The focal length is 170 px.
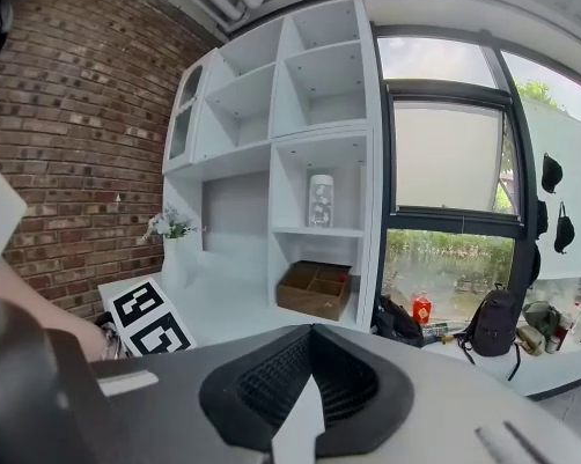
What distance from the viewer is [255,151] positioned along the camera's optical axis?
554 millimetres

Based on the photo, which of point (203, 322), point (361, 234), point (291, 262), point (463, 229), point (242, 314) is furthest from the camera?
point (463, 229)

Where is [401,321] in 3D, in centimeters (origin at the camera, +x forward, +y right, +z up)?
(75.1, 57.9, -47.8)

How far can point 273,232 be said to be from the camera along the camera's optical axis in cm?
50.5

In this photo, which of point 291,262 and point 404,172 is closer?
point 291,262

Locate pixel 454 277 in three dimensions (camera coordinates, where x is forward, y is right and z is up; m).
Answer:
(0.806, 1.033, -0.284)

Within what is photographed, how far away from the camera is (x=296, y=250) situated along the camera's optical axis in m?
0.64

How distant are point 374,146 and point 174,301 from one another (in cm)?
75.4

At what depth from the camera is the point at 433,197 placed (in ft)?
2.76

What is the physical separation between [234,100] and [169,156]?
422 mm

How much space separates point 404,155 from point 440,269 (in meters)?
0.76

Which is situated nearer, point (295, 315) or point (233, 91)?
point (295, 315)

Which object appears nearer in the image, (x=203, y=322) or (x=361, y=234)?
(x=361, y=234)

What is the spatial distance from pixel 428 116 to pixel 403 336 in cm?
136.2

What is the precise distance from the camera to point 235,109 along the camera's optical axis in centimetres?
77.3

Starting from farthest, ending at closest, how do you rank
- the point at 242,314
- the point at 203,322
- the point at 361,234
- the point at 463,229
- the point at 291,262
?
the point at 463,229, the point at 291,262, the point at 242,314, the point at 203,322, the point at 361,234

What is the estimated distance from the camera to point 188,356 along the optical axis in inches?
2.48

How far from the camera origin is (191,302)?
535 mm

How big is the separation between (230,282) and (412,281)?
1064 millimetres

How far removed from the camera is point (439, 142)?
31.46 inches

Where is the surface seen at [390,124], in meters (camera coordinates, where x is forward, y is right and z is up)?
(0.840, 0.570, 0.649)

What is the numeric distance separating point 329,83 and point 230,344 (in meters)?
0.82

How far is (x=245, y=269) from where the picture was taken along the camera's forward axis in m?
0.86
